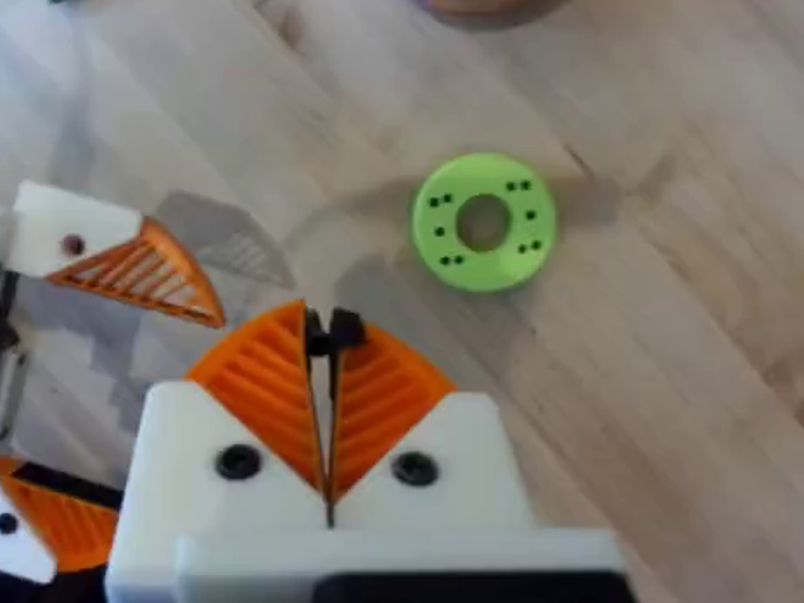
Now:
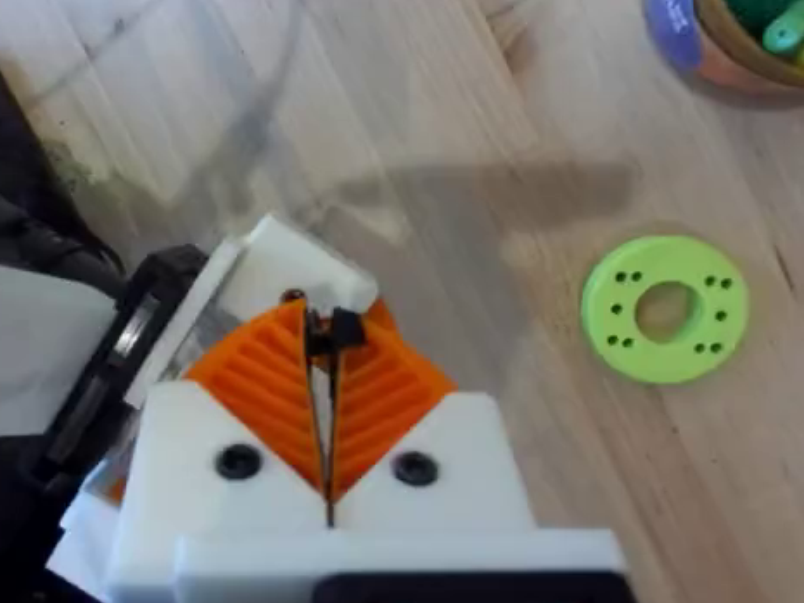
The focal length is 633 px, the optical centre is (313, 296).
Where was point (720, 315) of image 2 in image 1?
[529, 214]
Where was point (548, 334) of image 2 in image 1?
[391, 271]
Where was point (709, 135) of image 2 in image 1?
[477, 58]
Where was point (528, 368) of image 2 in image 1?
[382, 307]
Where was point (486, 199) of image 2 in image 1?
[302, 163]
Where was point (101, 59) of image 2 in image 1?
out of view
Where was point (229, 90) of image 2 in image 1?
[53, 122]
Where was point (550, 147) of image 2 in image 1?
[344, 103]
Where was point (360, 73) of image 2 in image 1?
[163, 79]
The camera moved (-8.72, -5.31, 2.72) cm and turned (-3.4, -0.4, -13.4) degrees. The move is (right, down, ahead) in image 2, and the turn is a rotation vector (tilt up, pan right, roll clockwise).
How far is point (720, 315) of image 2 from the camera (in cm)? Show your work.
Same point in image 1: (529, 214)
Lens distortion: small
With the camera's turn undone = (529, 214) rotated by (3.4, 0.4, 13.4) degrees = (553, 229)
Shift in x = 553 - 720 = -167 px
Pixels from centre = 553 - 313 = 240 px
Depth = (focal length * move right - pixels from centre * move ahead) / shift = (633 * (-8.72) - 240 * 2.72) / (-167) = (-5519.76 - 652.8) / (-167) = -6172.56 / (-167) = 37.0 cm
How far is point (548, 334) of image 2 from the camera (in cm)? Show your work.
Same point in image 1: (391, 271)
Lens distortion: small
With the camera's turn undone = (391, 271) rotated by (3.4, 0.4, 13.4) degrees = (404, 253)
Shift in x = 404 - 548 = -144 px
Pixels from centre = 404 - 313 = 91 px
Depth = (focal length * move right - pixels from centre * move ahead) / shift = (633 * (-8.72) - 91 * 2.72) / (-144) = (-5519.76 - 247.52) / (-144) = -5767.28 / (-144) = 40.1 cm
